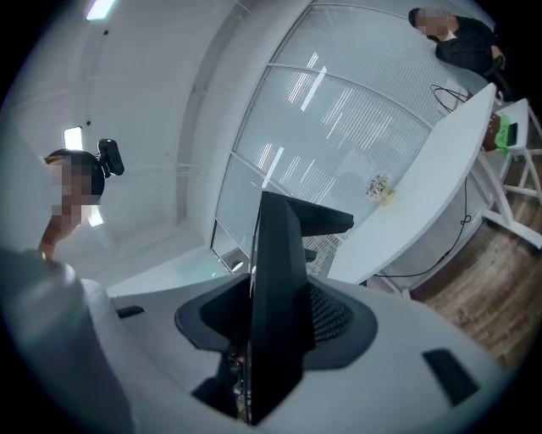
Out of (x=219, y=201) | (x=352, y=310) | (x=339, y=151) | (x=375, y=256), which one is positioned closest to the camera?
(x=352, y=310)

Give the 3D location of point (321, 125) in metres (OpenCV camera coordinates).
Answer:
(0.361, -0.674, 0.859)

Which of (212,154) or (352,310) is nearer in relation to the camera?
(352,310)

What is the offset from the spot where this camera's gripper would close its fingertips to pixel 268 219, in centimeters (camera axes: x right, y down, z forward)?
(0.1, -4.7, 1.2)

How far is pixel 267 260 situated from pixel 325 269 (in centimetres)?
122.3

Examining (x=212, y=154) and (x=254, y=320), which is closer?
(x=254, y=320)

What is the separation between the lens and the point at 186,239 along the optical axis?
2443 millimetres

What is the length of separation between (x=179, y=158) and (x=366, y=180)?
2.603 meters

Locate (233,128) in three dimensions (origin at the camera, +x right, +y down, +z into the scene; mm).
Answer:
(-493, -993, 1323)

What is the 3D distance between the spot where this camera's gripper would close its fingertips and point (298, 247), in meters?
0.035

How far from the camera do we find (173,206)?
2.249 metres

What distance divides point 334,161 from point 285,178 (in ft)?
1.465

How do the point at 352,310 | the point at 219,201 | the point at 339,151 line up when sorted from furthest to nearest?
the point at 219,201
the point at 339,151
the point at 352,310

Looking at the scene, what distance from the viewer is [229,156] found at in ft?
4.790

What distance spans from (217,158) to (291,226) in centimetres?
184.4

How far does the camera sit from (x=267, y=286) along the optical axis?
8.4cm

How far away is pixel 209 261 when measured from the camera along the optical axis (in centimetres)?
229.2

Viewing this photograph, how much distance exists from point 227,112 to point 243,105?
291mm

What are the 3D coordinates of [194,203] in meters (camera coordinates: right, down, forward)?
(-1.598, -0.186, 2.301)

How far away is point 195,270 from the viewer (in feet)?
6.831

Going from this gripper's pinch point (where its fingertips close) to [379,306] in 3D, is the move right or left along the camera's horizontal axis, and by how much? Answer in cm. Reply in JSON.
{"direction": "right", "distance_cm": 6.2}

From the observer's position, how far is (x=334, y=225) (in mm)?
144

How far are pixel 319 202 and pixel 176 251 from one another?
2797mm

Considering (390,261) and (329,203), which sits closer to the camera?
(390,261)

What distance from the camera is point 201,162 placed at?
1831 mm

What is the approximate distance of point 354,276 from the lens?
42.8cm

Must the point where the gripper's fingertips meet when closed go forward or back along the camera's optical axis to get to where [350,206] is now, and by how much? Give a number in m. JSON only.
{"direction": "forward", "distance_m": 0.794}
